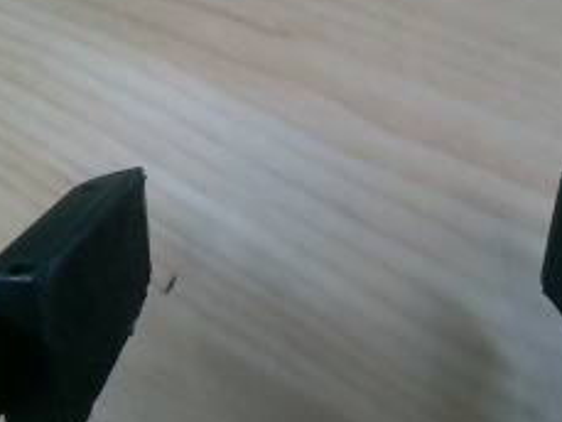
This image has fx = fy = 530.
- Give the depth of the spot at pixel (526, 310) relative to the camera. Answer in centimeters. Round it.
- About 12 cm
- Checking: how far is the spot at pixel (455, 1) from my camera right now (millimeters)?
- About 165 mm
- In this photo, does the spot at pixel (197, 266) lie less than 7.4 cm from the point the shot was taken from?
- Nope
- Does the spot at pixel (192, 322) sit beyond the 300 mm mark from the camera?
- Nope
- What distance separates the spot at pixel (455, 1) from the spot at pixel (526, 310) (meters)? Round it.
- About 0.10 m
